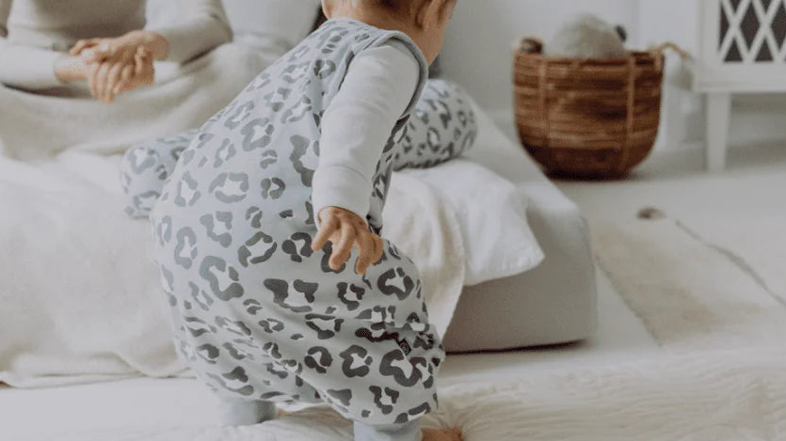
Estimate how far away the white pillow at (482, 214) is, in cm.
163.3
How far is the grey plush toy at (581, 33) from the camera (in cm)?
271.7
